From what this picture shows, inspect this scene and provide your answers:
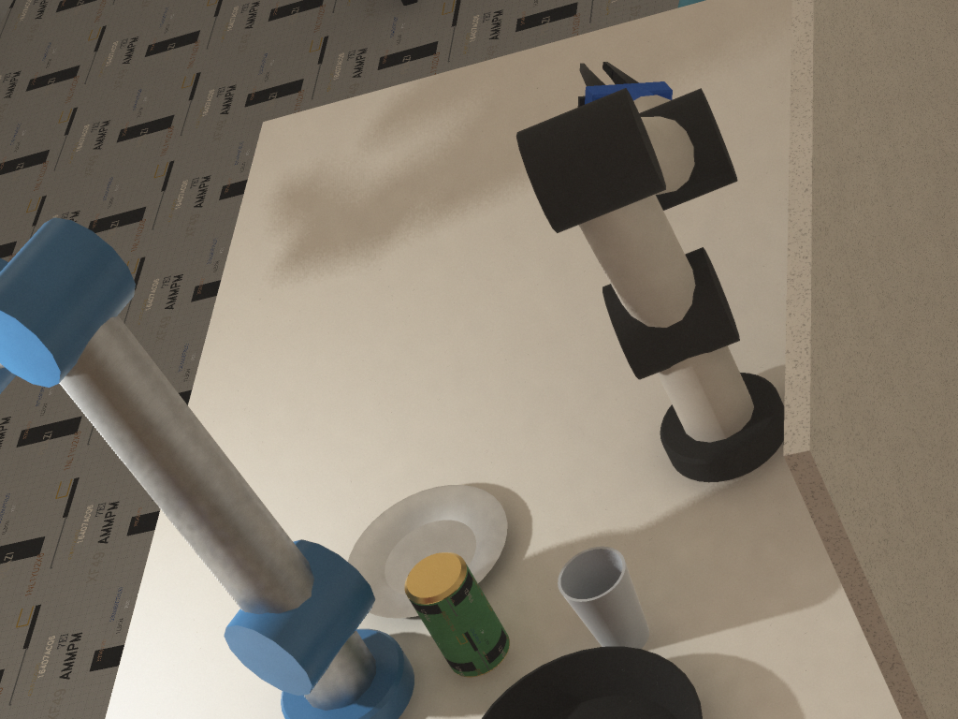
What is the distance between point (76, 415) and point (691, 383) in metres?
2.387

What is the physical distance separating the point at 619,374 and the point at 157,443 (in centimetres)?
64.3

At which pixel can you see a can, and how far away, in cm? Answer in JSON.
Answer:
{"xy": [457, 614], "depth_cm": 247.7}

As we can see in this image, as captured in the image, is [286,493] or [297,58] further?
[297,58]

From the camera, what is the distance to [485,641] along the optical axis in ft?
8.234

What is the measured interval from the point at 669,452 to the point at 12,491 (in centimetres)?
227.7

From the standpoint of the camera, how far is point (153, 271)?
16.325 feet

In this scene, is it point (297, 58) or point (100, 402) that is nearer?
point (100, 402)

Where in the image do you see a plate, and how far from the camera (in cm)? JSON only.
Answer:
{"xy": [426, 534], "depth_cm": 271.6}

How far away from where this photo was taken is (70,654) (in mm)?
4235

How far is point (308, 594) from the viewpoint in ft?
8.058

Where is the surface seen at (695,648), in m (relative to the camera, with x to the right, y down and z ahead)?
(0.209, 0.278, 2.450)

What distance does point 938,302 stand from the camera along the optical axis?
2.552 meters

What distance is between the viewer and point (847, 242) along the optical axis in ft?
7.097

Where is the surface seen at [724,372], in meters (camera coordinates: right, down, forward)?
(0.247, 0.013, 2.554)

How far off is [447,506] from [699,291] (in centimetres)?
41.4

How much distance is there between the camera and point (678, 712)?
238.4cm

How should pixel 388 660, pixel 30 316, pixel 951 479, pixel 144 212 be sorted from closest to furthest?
pixel 30 316 < pixel 951 479 < pixel 388 660 < pixel 144 212

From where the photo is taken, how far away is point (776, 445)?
8.514 ft
